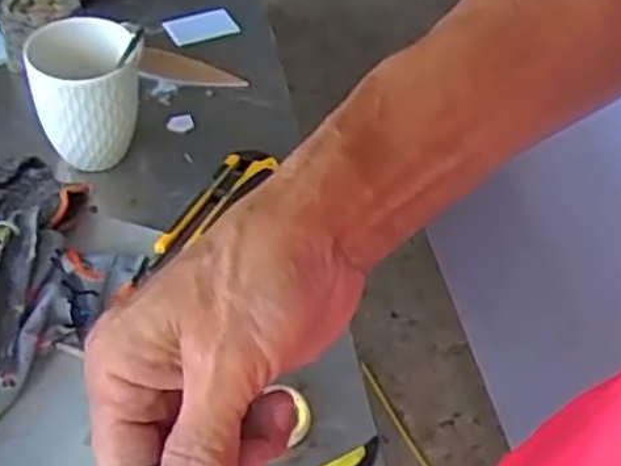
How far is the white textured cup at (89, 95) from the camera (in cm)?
69.3
